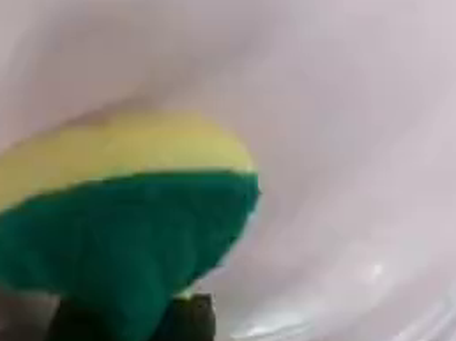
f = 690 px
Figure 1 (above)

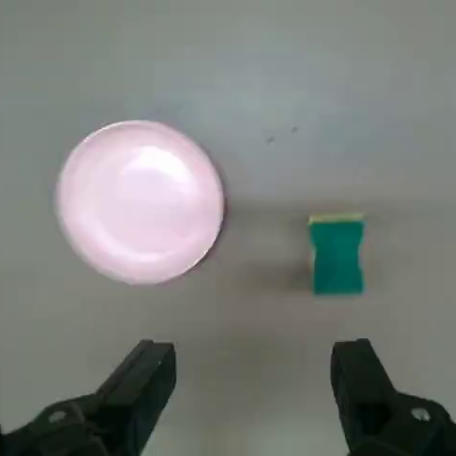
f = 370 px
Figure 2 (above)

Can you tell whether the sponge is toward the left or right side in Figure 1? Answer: left
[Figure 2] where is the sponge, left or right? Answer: right
